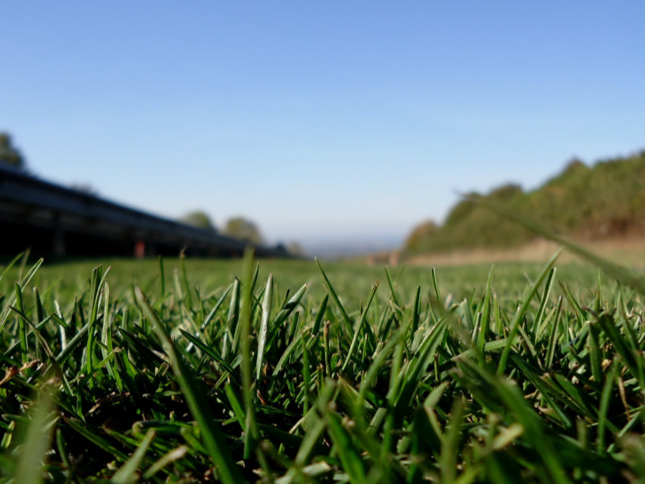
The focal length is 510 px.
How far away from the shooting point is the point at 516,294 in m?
1.72

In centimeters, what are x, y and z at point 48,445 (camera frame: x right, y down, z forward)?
(-35, 26, 66)

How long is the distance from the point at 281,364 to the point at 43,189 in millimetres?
16522

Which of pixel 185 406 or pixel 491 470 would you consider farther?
pixel 185 406

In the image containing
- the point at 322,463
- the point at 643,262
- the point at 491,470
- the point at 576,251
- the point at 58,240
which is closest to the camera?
the point at 491,470

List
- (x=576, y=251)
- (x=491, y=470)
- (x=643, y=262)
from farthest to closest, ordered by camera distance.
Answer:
(x=643, y=262) → (x=576, y=251) → (x=491, y=470)

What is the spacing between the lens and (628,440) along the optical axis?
0.36 meters

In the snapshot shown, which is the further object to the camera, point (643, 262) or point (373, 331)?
point (643, 262)

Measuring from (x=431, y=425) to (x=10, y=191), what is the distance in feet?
49.0

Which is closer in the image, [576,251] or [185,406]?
[576,251]

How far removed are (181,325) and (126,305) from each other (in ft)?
0.69

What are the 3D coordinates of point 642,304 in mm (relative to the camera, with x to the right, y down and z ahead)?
(704, 138, 1086)

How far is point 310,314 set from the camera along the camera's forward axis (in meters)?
1.05

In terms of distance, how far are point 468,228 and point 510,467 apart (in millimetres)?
31145

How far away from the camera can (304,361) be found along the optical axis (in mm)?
674

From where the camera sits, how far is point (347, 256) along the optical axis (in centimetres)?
4738

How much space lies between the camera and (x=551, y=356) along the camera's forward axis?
0.71 metres

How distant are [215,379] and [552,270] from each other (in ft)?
1.92

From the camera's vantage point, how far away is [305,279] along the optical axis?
510 centimetres

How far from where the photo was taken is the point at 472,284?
3.48 meters

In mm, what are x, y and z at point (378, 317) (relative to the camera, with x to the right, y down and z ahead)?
(122, 164, 1098)

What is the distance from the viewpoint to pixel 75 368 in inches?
33.4

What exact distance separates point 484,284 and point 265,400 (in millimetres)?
2812
